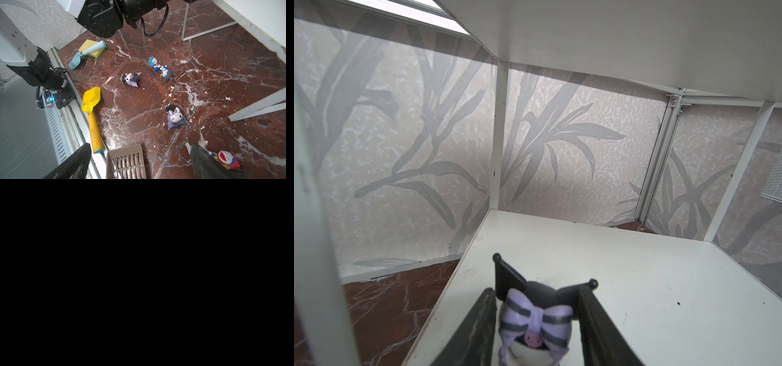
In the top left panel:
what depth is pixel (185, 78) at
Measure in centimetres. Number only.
30.9
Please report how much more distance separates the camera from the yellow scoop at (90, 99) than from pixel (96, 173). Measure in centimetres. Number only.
7.2
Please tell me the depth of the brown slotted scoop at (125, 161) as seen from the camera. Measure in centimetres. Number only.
24.4
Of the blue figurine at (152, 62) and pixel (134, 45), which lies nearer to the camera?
blue figurine at (152, 62)
